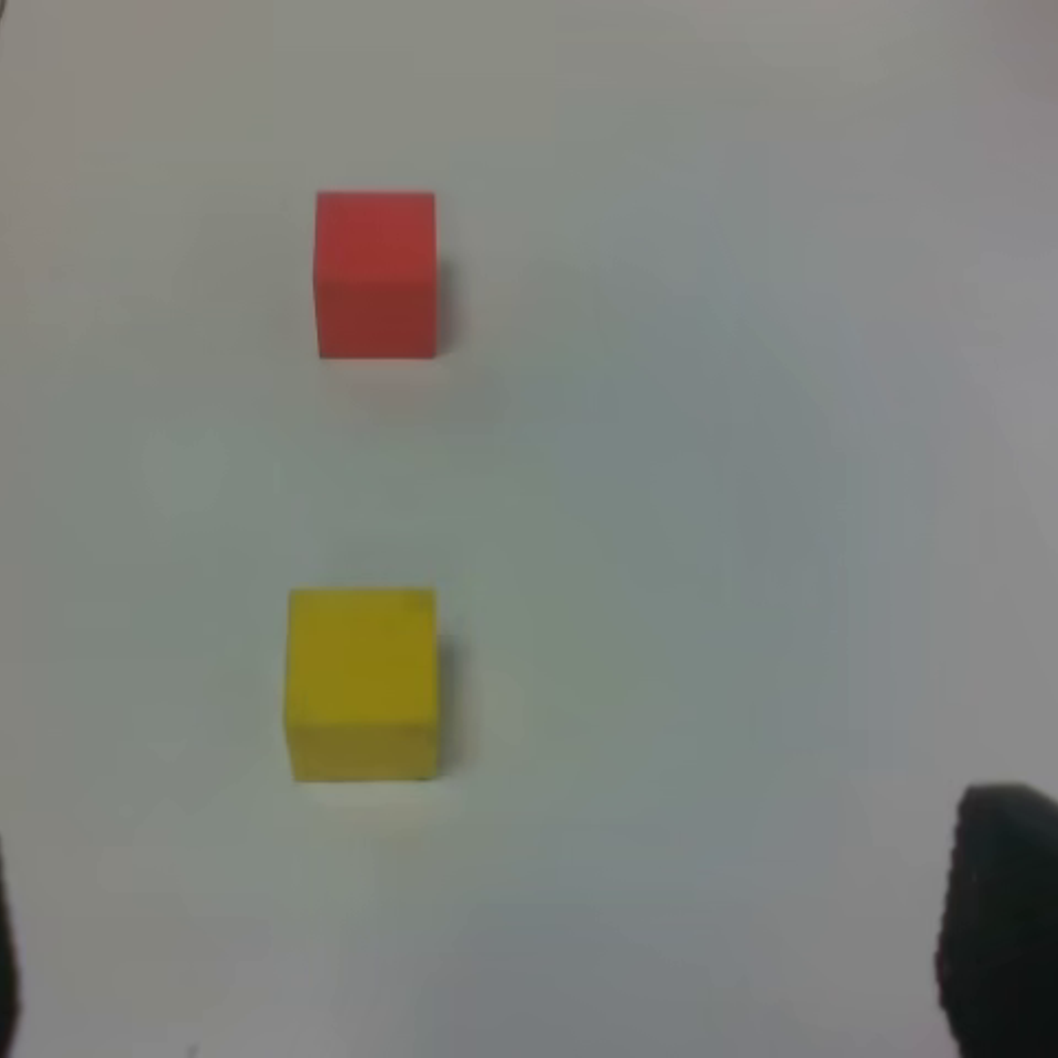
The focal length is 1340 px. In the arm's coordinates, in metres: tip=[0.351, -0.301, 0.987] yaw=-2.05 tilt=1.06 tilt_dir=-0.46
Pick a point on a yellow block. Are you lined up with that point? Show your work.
Yellow block: at (364, 682)
Where the gripper would land if lowered straight down: below the image
Offset right in the image: about -0.016 m
Offset up in the image: about 0.133 m
Image right, in the arm's axes = (cos(yaw), sin(yaw)) = (cos(-2.05), sin(-2.05)) = (-0.461, -0.887)
Image up, in the arm's axes = (-sin(yaw), cos(yaw)) = (0.887, -0.461)
Move = offset right * image right + offset up * image up = -0.016 * (-0.461, -0.887) + 0.133 * (0.887, -0.461) = (0.125, -0.047) m
Goal = tip + move = (0.351, -0.301) + (0.125, -0.047) = (0.476, -0.348) m
Distance to move = sqrt(0.125^2 + (-0.047)^2) = 0.134 m
Lined up (within 0.02 m)? 0.134 >= 0.02, so no
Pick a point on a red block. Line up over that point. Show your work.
Red block: at (375, 270)
Where the gripper would land if lowered straight down: below the image
Offset right in the image: about -0.013 m
Offset up in the image: about 0.281 m
Image right, in the arm's axes = (cos(yaw), sin(yaw)) = (cos(-2.05), sin(-2.05)) = (-0.461, -0.887)
Image up, in the arm's axes = (-sin(yaw), cos(yaw)) = (0.887, -0.461)
Move = offset right * image right + offset up * image up = -0.013 * (-0.461, -0.887) + 0.281 * (0.887, -0.461) = (0.255, -0.118) m
Goal = tip + move = (0.351, -0.301) + (0.255, -0.118) = (0.606, -0.419) m
Distance to move = sqrt(0.255^2 + (-0.118)^2) = 0.281 m
Lined up before the move (within 0.02 m)? 0.281 >= 0.02, so no
